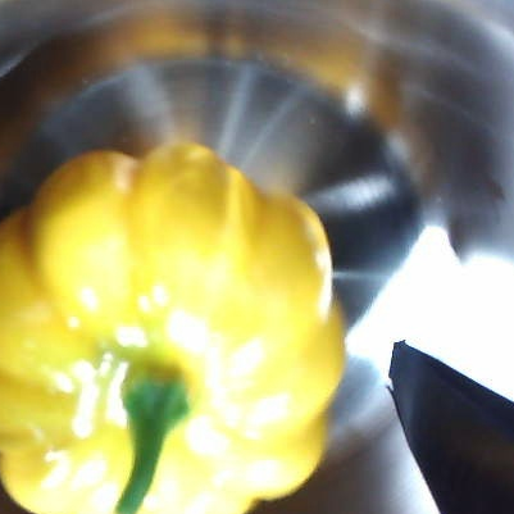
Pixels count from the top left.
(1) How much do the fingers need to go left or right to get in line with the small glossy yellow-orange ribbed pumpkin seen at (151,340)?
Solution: 0.2 in left
